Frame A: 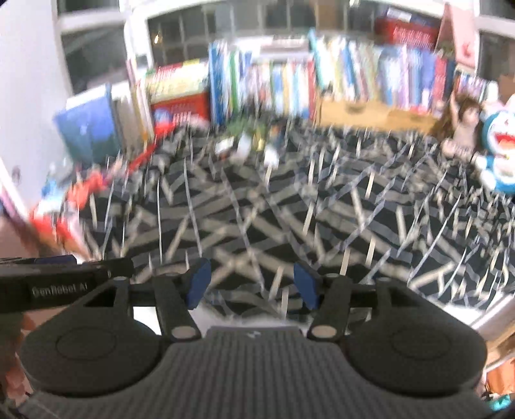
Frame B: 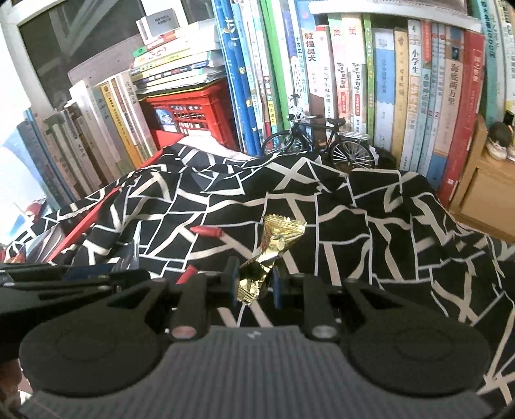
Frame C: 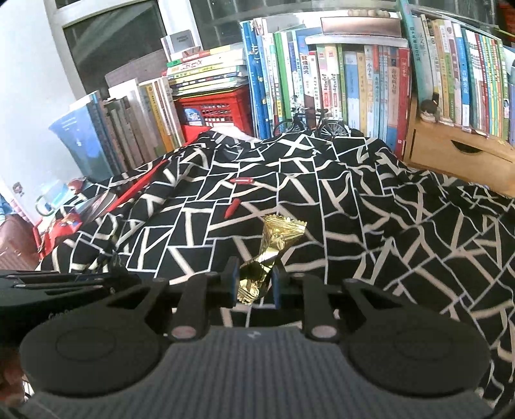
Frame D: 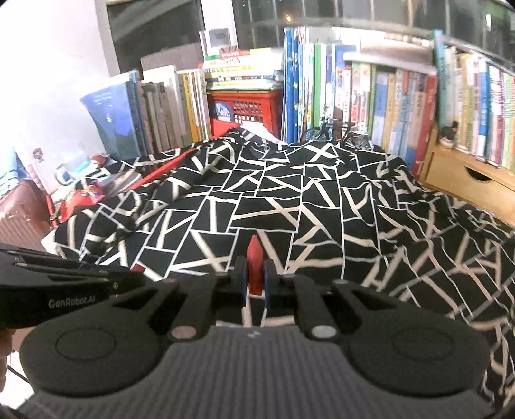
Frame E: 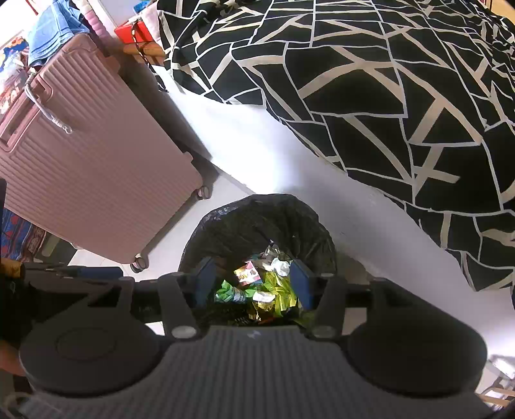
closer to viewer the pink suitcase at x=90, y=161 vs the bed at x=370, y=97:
The bed.
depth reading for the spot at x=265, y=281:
20 inches.
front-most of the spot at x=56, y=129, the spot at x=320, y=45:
The spot at x=320, y=45.
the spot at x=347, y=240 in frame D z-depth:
13 inches.
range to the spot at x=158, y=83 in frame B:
16 inches.
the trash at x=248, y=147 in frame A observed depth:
24 inches.
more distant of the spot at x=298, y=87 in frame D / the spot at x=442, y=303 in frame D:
The spot at x=298, y=87 in frame D.
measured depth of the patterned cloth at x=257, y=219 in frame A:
17 inches.
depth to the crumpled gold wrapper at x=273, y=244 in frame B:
6 inches.
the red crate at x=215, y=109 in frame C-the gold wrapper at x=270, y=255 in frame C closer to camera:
The gold wrapper.
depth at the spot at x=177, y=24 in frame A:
32 inches.
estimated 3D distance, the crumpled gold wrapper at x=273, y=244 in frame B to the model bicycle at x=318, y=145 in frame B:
9 inches.
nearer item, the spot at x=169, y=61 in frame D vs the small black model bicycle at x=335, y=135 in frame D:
The small black model bicycle at x=335, y=135 in frame D.
